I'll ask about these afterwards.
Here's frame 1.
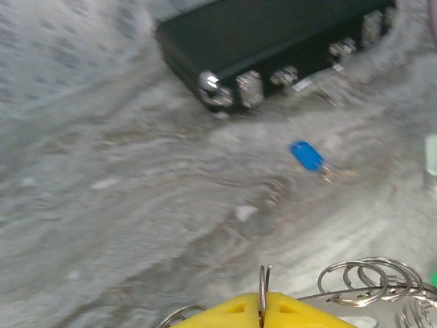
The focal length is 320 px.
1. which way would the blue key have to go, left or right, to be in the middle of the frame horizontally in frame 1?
Left
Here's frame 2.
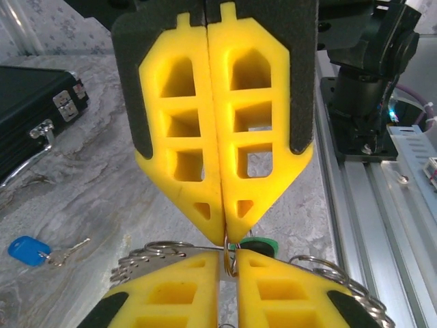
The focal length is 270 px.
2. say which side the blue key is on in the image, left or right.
Left
